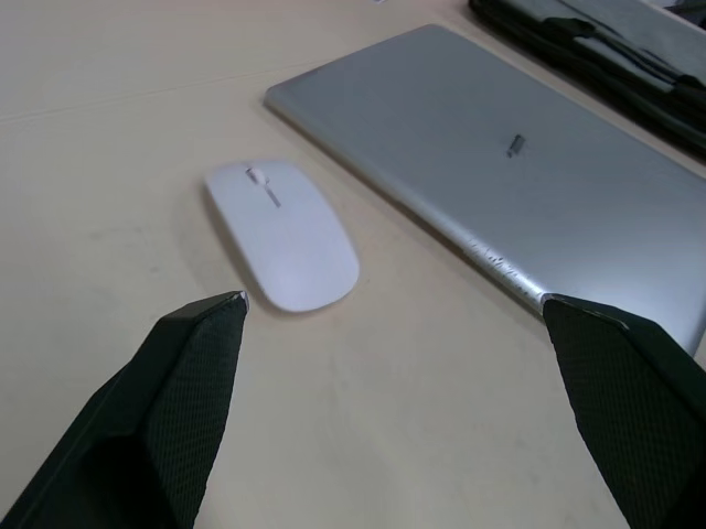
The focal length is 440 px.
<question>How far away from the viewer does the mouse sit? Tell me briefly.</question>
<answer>Approximately 0.215 m.</answer>
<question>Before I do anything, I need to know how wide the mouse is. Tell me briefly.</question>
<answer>I'd estimate 0.052 m.</answer>
